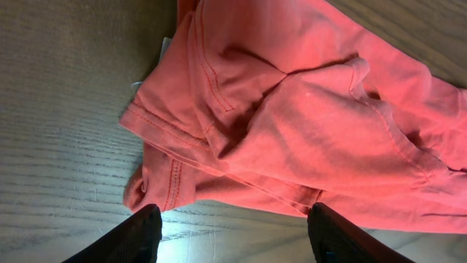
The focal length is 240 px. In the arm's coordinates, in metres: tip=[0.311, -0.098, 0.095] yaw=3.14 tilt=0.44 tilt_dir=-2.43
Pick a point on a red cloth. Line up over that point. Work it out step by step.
Red cloth: pixel (287, 115)
Where the gripper would land: (195, 158)
Offset right in the picture ≈ 0.073 m
Offset up in the picture ≈ 0.030 m
Picture right, in the arm's axes = (cos(yaw), sin(yaw)) = (cos(3.14), sin(3.14)) = (-1.000, 0.002)
Picture up, in the arm's axes = (-sin(yaw), cos(yaw)) = (-0.002, -1.000)
Move = offset right · picture right + offset up · picture up = 0.073 · (-1.000, 0.002) + 0.030 · (-0.002, -1.000) = (-0.073, -0.030) m
New position = tip + move = (0.311, -0.098) + (-0.073, -0.030) = (0.238, -0.128) m
Length of the move = √((-0.073)² + (-0.030)²) = 0.079 m
Lined up before moving (within 0.02 m)? 0.079 ≥ 0.02, so no
